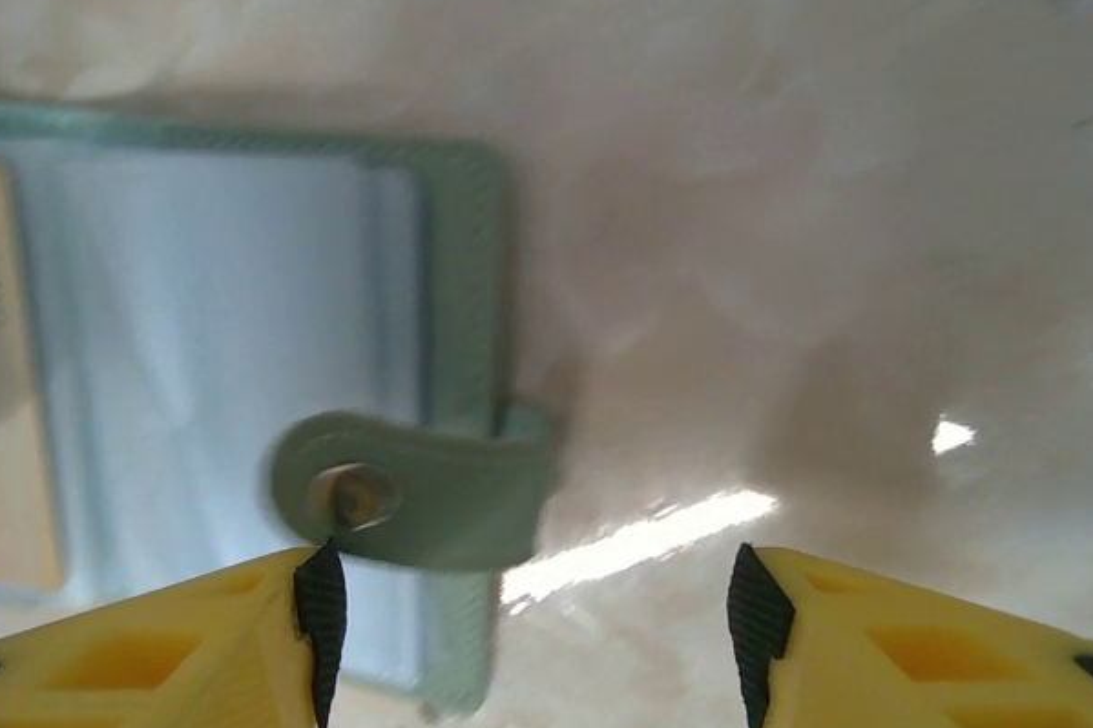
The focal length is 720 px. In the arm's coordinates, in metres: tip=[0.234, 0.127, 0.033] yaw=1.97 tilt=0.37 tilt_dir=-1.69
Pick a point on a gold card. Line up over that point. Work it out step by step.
Gold card: pixel (2, 504)
Going straight down, the gripper lands at: (586, 488)
Error right in the picture: about -0.133 m
Error up in the picture: about -0.024 m
Picture right, in the arm's axes = (cos(yaw), sin(yaw)) = (cos(1.97), sin(1.97)) = (-0.389, 0.921)
Picture up, in the arm's axes = (-sin(yaw), cos(yaw)) = (-0.921, -0.389)
Move = error right * picture right + error up * picture up = -0.133 * (-0.389, 0.921) + (-0.024) * (-0.921, -0.389) = (0.074, -0.113) m
Target = tip + move = (0.234, 0.127) + (0.074, -0.113) = (0.308, 0.014) m
Length of the move = sqrt(0.074^2 + (-0.113)^2) = 0.135 m
Lined up to begin with (within 0.02 m)? 0.135 >= 0.02, so no
